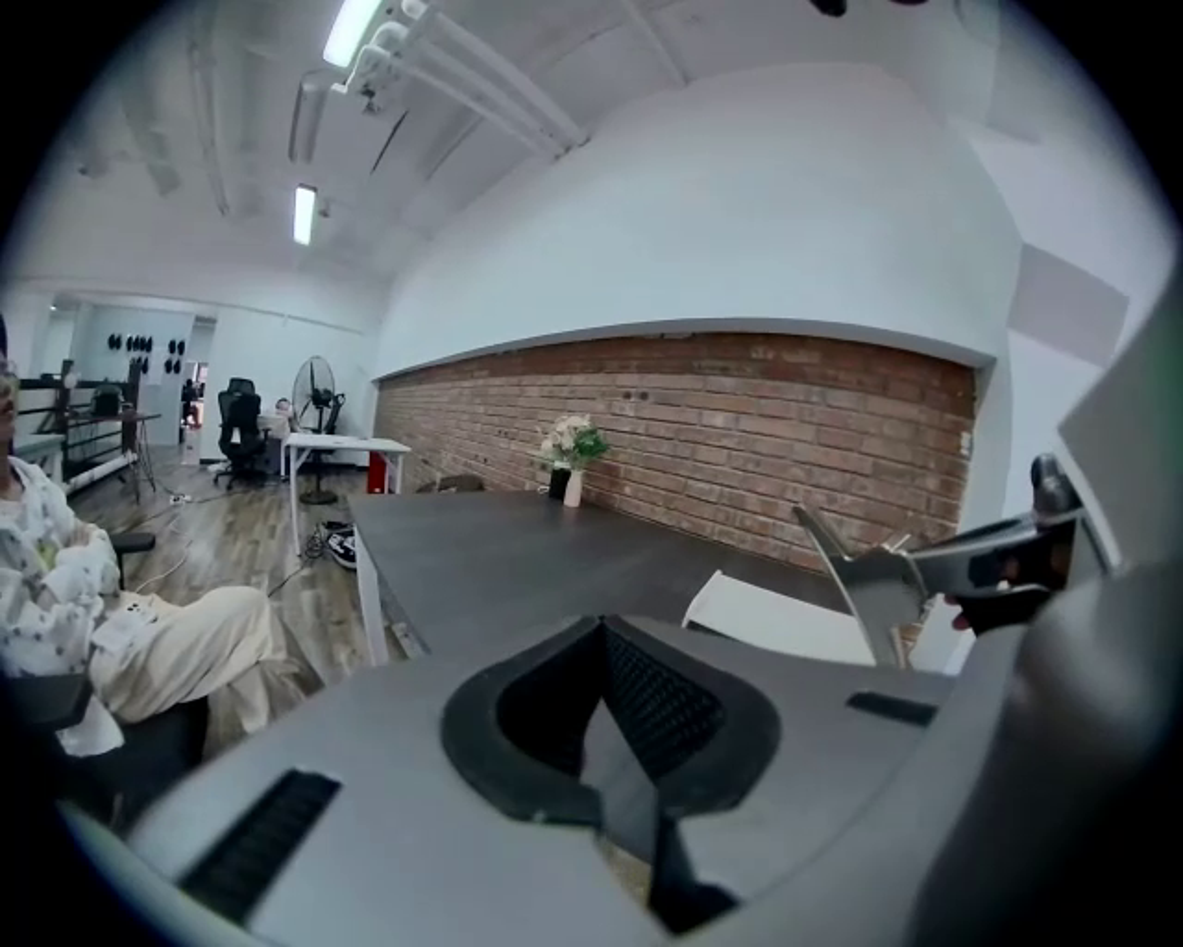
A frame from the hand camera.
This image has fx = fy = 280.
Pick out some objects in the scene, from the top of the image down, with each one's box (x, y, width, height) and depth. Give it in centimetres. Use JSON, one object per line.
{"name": "white flower bouquet", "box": [540, 414, 68, 56], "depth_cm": 92.4}
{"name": "red box", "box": [366, 451, 22, 43], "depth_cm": 271.0}
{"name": "black vase", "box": [547, 468, 24, 33], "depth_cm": 105.2}
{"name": "white vase", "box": [564, 470, 20, 39], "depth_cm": 99.9}
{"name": "black shoe", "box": [327, 533, 30, 37], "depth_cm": 136.9}
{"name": "white desk", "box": [682, 572, 192, 94], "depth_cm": 29.8}

